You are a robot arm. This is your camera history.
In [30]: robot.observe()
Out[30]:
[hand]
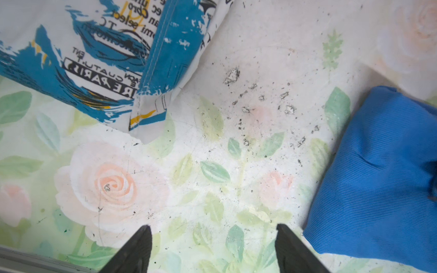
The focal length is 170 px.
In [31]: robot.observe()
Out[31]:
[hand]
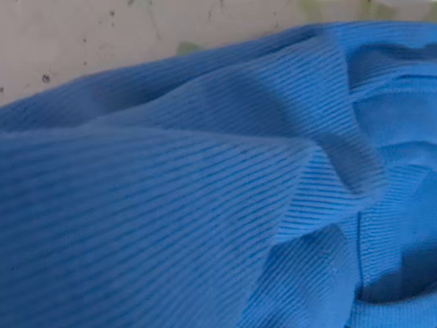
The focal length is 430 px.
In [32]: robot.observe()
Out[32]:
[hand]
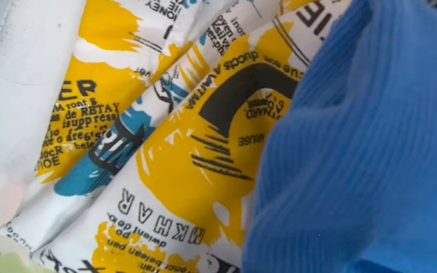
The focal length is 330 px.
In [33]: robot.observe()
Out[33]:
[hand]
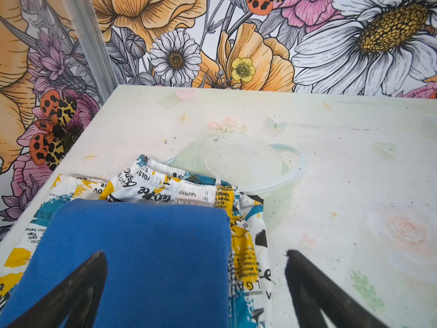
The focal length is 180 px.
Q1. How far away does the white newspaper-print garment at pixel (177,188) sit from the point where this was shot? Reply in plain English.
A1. Around 23.9 cm.

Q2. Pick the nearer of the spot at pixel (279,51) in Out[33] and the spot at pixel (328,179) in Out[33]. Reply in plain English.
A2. Going with the spot at pixel (328,179) in Out[33].

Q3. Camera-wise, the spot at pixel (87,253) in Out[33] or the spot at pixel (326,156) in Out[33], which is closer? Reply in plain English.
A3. The spot at pixel (87,253) in Out[33], I think.

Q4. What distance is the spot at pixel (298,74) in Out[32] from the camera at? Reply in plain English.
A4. Approximately 12.2 cm.

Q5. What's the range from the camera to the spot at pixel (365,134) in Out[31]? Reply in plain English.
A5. Depth: 19.5 cm.

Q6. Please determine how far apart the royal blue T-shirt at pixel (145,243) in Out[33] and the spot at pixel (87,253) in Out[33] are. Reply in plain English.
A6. They're about 5.5 cm apart.

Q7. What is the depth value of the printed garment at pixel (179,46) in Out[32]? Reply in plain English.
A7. It's roughly 15.0 cm from the lens.

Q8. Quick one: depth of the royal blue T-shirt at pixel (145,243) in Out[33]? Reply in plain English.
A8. Somewhere near 16.9 cm.

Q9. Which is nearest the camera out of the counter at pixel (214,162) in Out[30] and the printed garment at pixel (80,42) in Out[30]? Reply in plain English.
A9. That's the printed garment.

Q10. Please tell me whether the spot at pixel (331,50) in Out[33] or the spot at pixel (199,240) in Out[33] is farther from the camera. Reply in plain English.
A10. The spot at pixel (331,50) in Out[33] is deeper.

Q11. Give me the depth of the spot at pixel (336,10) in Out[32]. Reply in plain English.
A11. 10.6 cm from the camera.

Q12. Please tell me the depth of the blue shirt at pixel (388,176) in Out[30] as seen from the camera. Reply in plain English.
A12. I'd say 19.2 cm.

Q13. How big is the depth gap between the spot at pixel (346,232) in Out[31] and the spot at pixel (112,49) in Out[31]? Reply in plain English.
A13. 4.1 cm.

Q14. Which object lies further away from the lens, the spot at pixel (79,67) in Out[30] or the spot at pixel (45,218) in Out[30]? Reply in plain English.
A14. The spot at pixel (45,218) in Out[30] is the more distant one.

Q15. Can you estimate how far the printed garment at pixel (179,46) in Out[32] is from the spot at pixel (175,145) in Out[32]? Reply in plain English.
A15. I'd say 4.2 cm.

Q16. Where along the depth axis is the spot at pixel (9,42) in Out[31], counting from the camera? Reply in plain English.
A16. I'd estimate 14.7 cm.

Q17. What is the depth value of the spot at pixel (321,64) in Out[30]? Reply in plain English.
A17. I'd estimate 18.2 cm.

